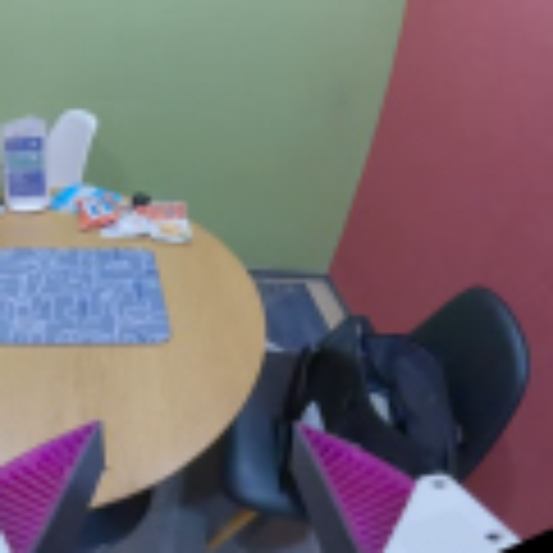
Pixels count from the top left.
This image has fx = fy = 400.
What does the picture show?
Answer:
A round wooden table with a patterned mat, a clear container and some packets on it stands near green and red walls, beside a black chair holding a dark bag.
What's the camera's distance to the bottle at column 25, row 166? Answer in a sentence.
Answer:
It's roughly 69.9 cm from the lens.
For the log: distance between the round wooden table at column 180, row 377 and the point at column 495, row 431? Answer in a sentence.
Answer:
That's roughly 62.1 cm.
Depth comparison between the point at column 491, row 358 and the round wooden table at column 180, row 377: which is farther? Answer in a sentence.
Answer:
The point at column 491, row 358 lies farther out.
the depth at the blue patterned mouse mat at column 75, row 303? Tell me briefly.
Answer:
Looks like 56.0 cm.
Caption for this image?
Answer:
A gripper's view of a round table and a black chair with a bag against green and red walls.
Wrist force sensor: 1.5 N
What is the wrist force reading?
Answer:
1.5 N
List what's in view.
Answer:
A round table, a blue-grey patterned mat, a clear container with a label, colourful packets, a white chair back, a black chair, a dark bag, and magenta-padded gripper fingers.
